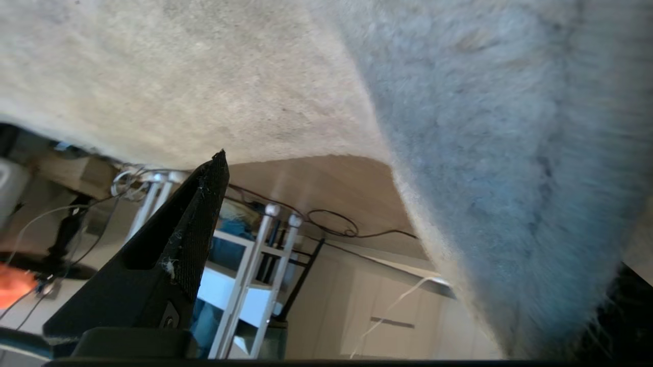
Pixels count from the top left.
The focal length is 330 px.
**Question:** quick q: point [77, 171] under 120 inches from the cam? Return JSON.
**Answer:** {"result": true}

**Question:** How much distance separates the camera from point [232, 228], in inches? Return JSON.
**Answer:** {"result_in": 59.4}

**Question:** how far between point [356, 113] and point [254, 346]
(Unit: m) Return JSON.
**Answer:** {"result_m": 1.168}

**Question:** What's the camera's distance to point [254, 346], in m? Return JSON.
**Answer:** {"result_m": 1.249}

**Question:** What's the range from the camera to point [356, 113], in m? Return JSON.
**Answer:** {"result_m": 0.338}

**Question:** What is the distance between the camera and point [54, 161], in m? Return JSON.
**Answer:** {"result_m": 1.247}

